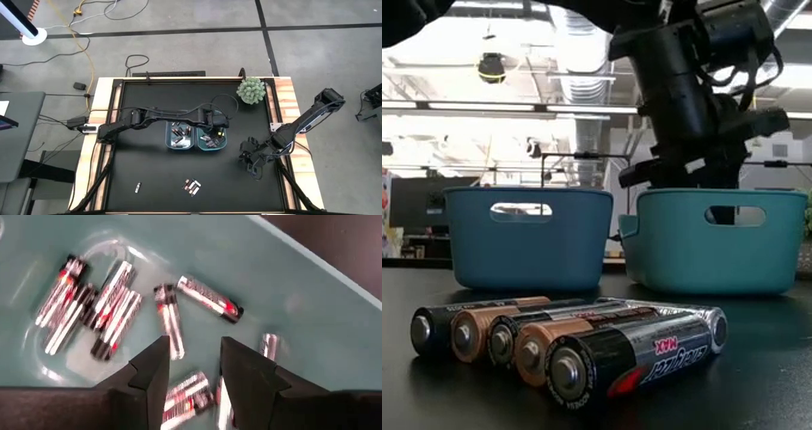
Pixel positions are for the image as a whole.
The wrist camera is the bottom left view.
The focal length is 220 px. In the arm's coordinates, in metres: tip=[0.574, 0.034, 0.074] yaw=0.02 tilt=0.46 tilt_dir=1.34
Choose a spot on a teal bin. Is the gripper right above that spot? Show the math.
Teal bin: at (282, 273)
Going straight down, the gripper lands at: (183, 343)
Error right in the picture: about 0.042 m
Error up in the picture: about 0.035 m
Picture right, in the arm's axes = (cos(yaw), sin(yaw)) = (cos(0.02), sin(0.02)) = (1.000, 0.020)
Picture up, in the arm's axes = (-sin(yaw), cos(yaw)) = (-0.020, 1.000)
Move = error right * picture right + error up * picture up = 0.042 * (1.000, 0.020) + 0.035 * (-0.020, 1.000) = (0.041, 0.036) m
New position = tip + move = (0.574, 0.034) + (0.041, 0.036) = (0.615, 0.070) m
Length of the move = sqrt(0.041^2 + 0.036^2) = 0.055 m
Lined up (within 0.02 m)? 0.055 >= 0.02, so no
